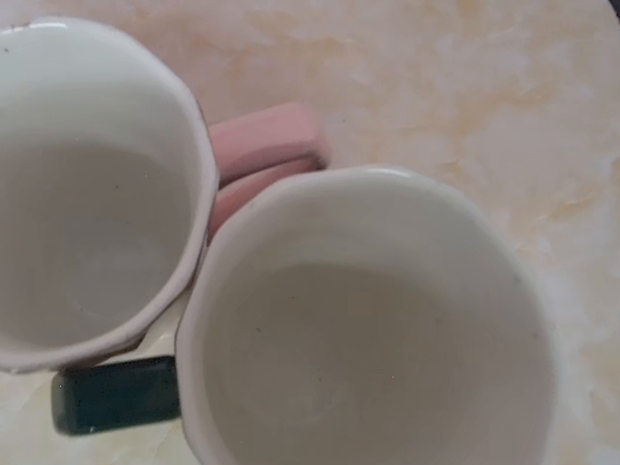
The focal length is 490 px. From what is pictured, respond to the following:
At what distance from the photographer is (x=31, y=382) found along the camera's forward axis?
0.632 ft

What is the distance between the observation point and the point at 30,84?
0.412ft

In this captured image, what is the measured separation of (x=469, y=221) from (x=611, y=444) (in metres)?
0.168

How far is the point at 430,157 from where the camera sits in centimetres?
25.9

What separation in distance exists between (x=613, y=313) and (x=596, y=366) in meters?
0.024

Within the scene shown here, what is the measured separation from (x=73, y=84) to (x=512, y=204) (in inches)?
8.10

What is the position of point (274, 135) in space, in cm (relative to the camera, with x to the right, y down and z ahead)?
(-1.1, -2.4, 13.3)

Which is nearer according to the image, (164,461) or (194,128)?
(194,128)

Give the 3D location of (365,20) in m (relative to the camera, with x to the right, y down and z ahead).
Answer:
(0.024, -0.099, 0.273)

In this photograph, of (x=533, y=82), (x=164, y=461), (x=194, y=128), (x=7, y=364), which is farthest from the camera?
(x=533, y=82)

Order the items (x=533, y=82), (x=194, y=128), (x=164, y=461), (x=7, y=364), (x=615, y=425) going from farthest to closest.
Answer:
1. (x=533, y=82)
2. (x=615, y=425)
3. (x=164, y=461)
4. (x=194, y=128)
5. (x=7, y=364)

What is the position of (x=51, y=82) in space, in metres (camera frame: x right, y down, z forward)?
(-0.072, -0.039, 0.128)

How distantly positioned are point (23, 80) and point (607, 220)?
257 mm

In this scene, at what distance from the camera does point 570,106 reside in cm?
28.1

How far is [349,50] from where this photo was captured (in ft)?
0.875

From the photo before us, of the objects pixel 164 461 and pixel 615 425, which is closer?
pixel 164 461

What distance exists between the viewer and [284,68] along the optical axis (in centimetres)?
25.8

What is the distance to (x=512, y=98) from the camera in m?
0.277

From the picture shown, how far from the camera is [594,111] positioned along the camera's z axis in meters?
0.283

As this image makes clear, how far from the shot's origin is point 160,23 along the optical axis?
9.89 inches

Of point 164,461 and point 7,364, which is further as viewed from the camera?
point 164,461

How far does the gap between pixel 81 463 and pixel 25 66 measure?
0.152 meters

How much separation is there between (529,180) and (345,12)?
0.385 ft
